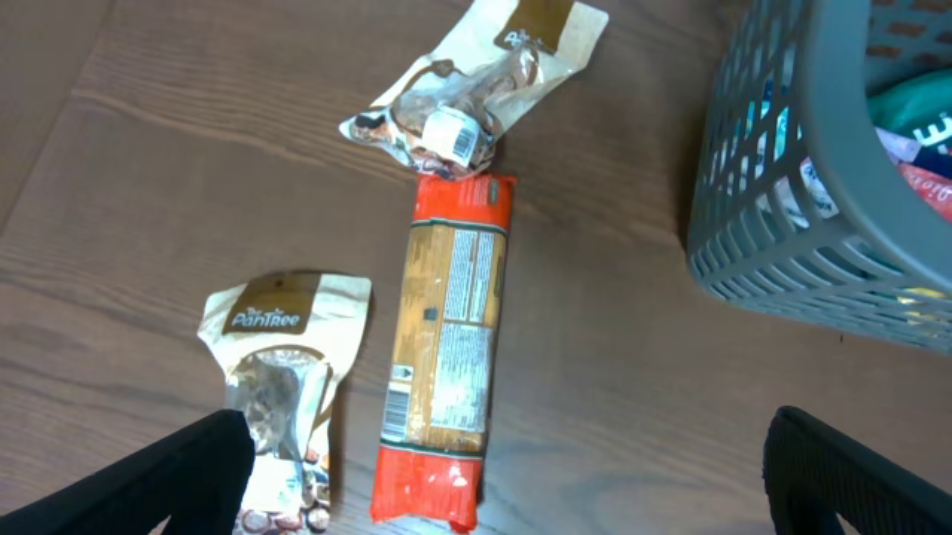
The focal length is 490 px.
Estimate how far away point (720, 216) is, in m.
0.303
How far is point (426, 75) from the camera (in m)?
0.470
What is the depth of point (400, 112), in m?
0.435
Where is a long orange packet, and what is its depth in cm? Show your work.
Pixel: (451, 294)
Edge pixels: (395, 344), (491, 354)
Span in the image = √((491 − 395)² + (354 − 344)²) = 97 px
Physical span ≈ 7.9 cm
Distance = focal length × physical span / span in the image = 490 × 7.9 / 97 = 39.9 cm
